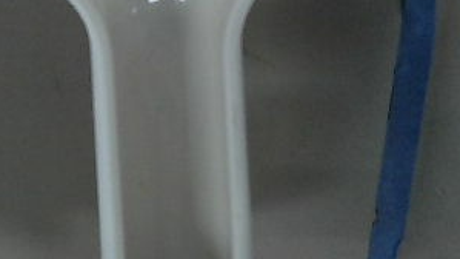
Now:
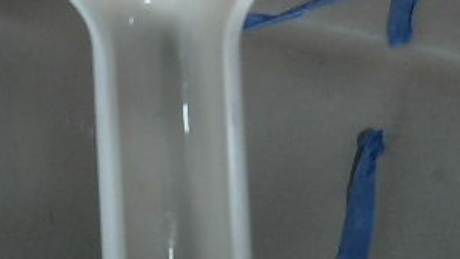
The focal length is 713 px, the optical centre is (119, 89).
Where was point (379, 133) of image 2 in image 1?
out of view
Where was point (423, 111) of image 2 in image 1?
out of view
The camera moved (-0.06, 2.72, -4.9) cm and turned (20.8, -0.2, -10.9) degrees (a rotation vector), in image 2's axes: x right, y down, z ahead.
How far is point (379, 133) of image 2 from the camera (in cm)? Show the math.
Same point in image 1: out of view, so can't triangulate
Depth by eye ≈ 24.9 cm
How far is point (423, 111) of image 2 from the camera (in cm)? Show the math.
Same point in image 1: out of view, so can't triangulate
Depth by eye ≈ 25.2 cm
